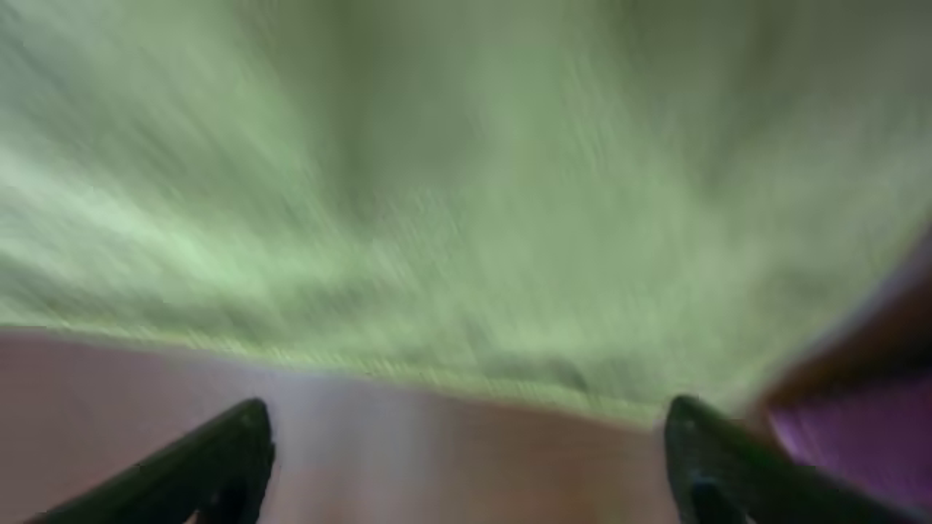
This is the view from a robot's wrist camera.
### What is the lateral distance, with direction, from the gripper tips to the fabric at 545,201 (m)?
0.022 m to the right to line up with the fabric at 545,201.

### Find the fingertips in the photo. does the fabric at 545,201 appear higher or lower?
In the photo, the fabric at 545,201 appears higher than the fingertips.

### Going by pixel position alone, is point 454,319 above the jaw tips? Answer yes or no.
Yes.

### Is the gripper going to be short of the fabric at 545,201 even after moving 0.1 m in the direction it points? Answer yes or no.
No

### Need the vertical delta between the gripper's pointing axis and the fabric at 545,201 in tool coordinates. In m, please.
Target offset 0.032 m up.

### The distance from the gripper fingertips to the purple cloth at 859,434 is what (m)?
I'd put it at 0.180 m.

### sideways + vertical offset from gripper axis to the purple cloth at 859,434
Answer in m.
To line the gripper up with the purple cloth at 859,434 in its own frame, it should move 0.154 m to the right and 0.066 m down.

